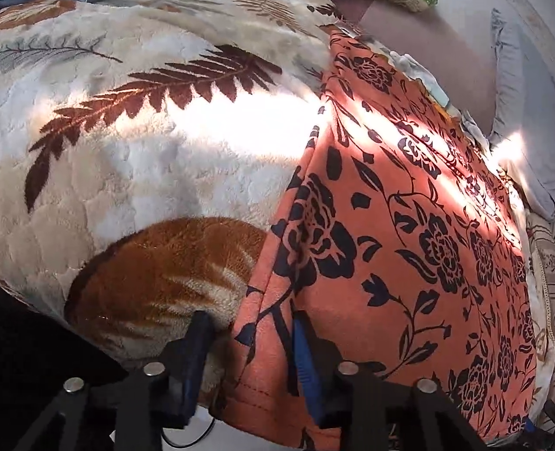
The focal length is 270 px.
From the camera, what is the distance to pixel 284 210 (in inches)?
5.54

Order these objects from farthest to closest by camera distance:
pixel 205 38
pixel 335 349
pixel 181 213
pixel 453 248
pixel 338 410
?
pixel 453 248
pixel 205 38
pixel 181 213
pixel 335 349
pixel 338 410

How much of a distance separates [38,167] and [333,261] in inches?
6.60

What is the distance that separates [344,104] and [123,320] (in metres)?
0.230

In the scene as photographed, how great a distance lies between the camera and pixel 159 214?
116 mm

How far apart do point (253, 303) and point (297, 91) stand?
181mm

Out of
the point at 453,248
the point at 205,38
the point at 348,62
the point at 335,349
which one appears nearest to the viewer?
the point at 335,349

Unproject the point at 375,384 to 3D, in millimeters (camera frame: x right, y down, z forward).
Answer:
(30, 45, 65)

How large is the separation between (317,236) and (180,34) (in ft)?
0.679

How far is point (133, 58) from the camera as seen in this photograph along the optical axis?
5.97 inches

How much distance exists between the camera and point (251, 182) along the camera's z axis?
14.6 centimetres

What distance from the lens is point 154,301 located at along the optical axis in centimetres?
10.6

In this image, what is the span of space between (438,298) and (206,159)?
18.7 centimetres

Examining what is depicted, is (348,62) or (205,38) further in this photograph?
(348,62)

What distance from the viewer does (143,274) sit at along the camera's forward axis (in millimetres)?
107

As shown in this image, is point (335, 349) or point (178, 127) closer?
point (335, 349)

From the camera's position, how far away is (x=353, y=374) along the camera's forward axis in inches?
2.76

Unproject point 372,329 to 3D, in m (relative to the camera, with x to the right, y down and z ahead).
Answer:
(0.055, 0.057, 0.137)

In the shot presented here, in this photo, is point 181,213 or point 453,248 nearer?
point 181,213

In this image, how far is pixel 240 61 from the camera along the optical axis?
0.649 ft

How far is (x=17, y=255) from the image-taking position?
8.6 centimetres

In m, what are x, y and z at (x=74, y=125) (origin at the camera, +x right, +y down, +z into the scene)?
(-0.109, -0.059, 0.111)

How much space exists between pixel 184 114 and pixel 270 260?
0.100m
